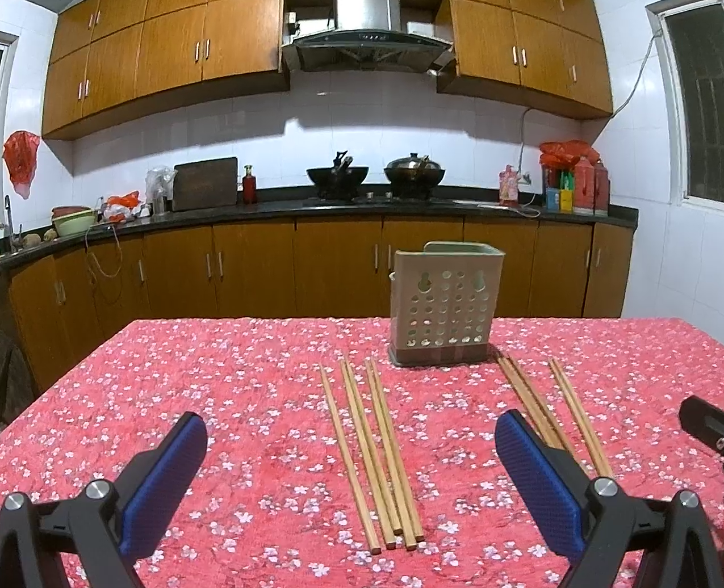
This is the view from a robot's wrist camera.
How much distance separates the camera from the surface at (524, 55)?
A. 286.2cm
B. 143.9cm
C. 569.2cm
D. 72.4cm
B.
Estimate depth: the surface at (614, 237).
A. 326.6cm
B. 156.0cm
B.
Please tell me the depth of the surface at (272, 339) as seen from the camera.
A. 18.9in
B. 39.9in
A.
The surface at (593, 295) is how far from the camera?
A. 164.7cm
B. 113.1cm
A.
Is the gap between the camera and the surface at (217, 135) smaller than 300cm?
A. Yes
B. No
A.
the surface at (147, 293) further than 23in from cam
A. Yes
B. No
A.
